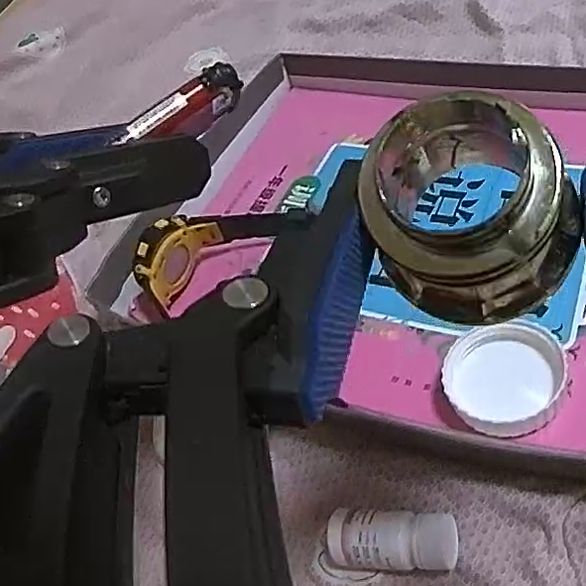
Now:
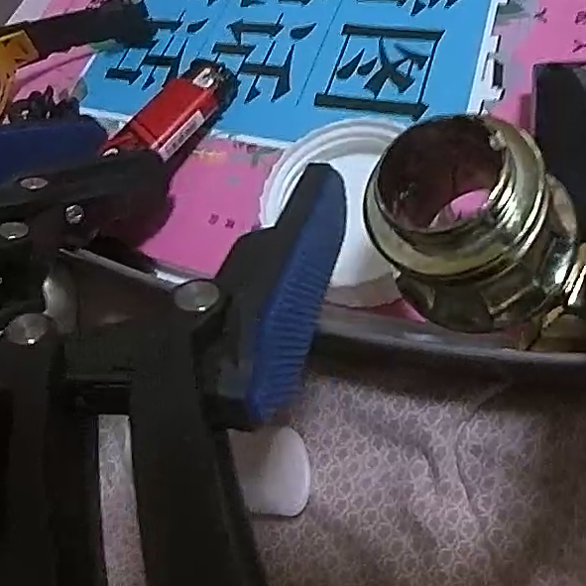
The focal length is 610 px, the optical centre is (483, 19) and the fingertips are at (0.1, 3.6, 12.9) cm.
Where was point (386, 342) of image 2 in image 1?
[511, 449]
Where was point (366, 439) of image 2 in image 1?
[502, 521]
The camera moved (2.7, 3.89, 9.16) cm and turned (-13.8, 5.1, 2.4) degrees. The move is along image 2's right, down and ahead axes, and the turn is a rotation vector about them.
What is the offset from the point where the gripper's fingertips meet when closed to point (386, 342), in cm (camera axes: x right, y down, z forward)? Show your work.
Match in image 1: (511, 449)
Lens distortion: too large to triangulate
Depth by eye: about 11.0 cm
Right of the camera: about -2.0 cm
Down from the camera: about 6.5 cm
Offset = (right, down, depth) - fingertips = (-2.0, 6.5, 11.0) - (0.1, 3.6, 12.9) = (-2.1, 2.9, -1.9) cm
Between the fingers? no
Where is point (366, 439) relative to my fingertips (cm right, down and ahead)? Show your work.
Match in image 1: (502, 521)
Lens distortion: too large to triangulate
Depth by eye: about 12.6 cm
Right of the camera: about -3.0 cm
Down from the camera: about 10.7 cm
Offset = (right, down, depth) - fingertips = (-3.0, 10.7, 12.6) - (0.1, 3.6, 12.9) = (-3.1, 7.1, -0.3) cm
Between the fingers? no
